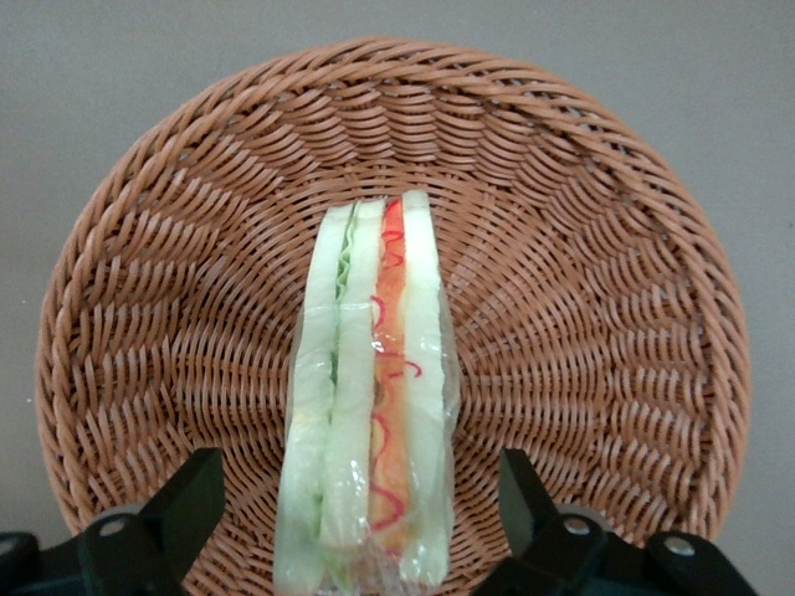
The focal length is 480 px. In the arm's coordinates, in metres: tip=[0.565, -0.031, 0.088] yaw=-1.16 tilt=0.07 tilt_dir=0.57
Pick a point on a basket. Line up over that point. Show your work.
Basket: pixel (596, 299)
Going straight down, the gripper lands at: (365, 458)
Offset right in the image ≈ 0.109 m
Offset up in the image ≈ 0.046 m
Image right, in the arm's axes = (cos(yaw), sin(yaw)) = (cos(-1.16), sin(-1.16)) = (0.399, -0.917)
Image up, in the arm's axes = (-sin(yaw), cos(yaw)) = (0.917, 0.399)
Move = offset right × image right + offset up × image up = 0.109 × (0.399, -0.917) + 0.046 × (0.917, 0.399) = (0.086, -0.082) m
Goal = tip + move = (0.565, -0.031) + (0.086, -0.082) = (0.651, -0.113) m
Distance to move = √(0.086² + (-0.082)²) = 0.119 m
Lined up before the move (within 0.02 m)? 0.119 ≥ 0.02, so no
